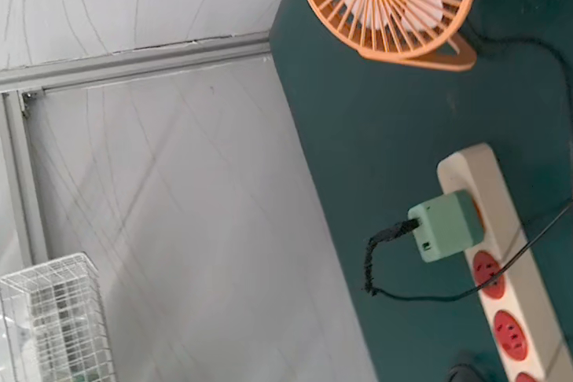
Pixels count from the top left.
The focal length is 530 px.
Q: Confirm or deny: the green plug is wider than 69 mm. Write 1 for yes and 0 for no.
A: 0
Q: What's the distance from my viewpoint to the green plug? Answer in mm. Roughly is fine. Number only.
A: 395
